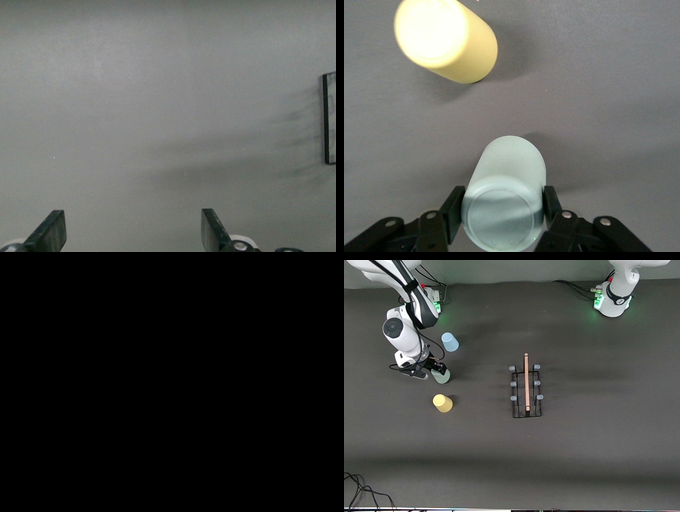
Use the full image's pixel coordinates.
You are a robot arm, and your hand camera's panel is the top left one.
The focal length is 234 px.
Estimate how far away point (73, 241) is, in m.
0.619
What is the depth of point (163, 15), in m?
0.519
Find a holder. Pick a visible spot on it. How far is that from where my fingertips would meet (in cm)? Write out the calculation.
Where the fingertips would meet: pixel (134, 224), depth: about 16.4 cm
Holder: pixel (330, 118), depth: about 56.6 cm
Forward = object depth - fingertip depth = 56.6 - 16.4 = 40.2 cm
Right of the fingertips: about 45.5 cm
Down from the fingertips: about -10.5 cm
Straight-line distance = sqrt(forward^2 + right^2 + down^2) = sqrt(40.2^2 + 45.5^2 + (-10.5)^2) = 61.6 cm
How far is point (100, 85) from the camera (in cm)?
54.6
